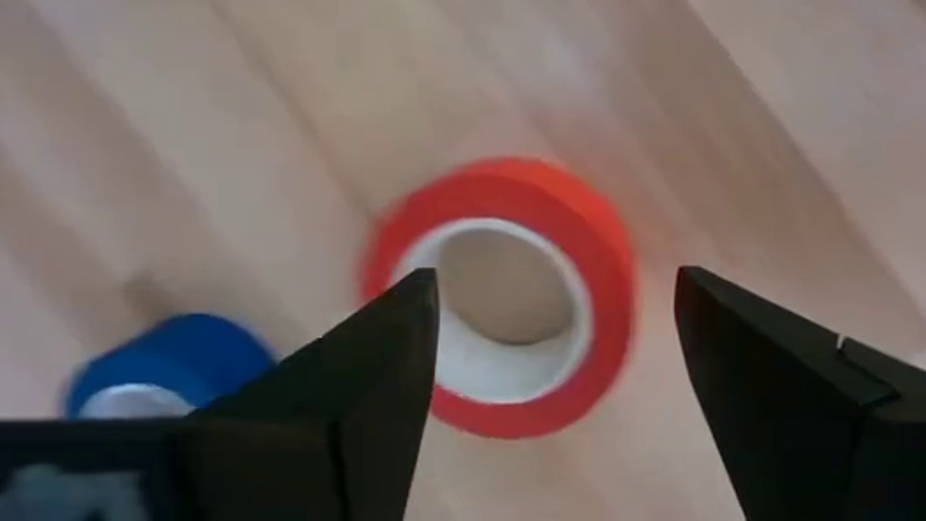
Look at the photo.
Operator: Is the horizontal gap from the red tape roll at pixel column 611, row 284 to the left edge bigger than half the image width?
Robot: Yes
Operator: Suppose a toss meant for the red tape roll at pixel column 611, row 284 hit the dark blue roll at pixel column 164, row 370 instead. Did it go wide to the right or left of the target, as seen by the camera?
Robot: Left
